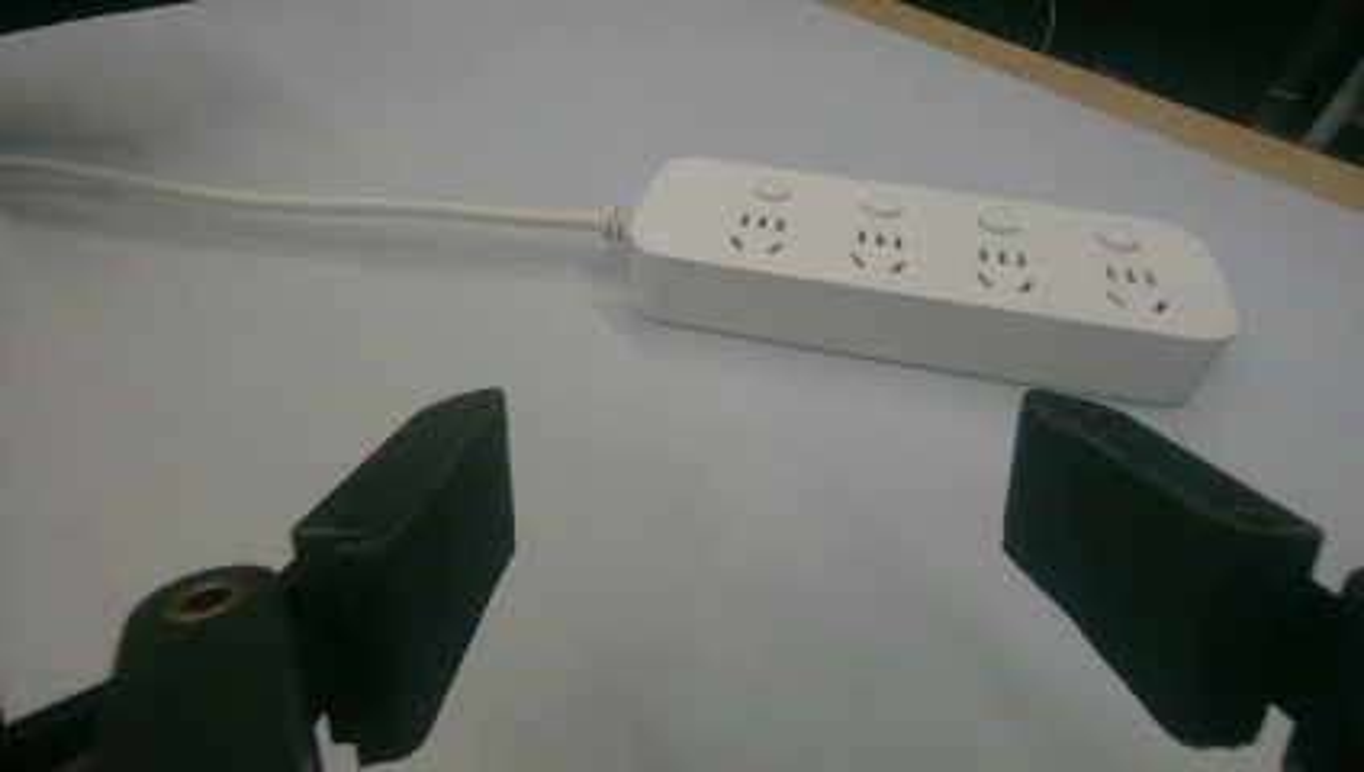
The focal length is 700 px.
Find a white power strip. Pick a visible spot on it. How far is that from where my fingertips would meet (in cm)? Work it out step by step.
Where the fingertips would meet: at (736, 426), depth ≈ 11.2 cm
White power strip: at (931, 275), depth ≈ 23.1 cm
Forward = object depth − fingertip depth = 23.1 − 11.2 = 11.9 cm
Right of the fingertips ≈ 7.4 cm
Down from the fingertips ≈ -4.3 cm
Total distance = √(forward² + right² + down²) = √(11.9² + 7.4² + (-4.3)²) = 14.7 cm
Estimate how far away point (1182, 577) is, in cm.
7.1
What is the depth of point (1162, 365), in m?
0.224
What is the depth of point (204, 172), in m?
0.323
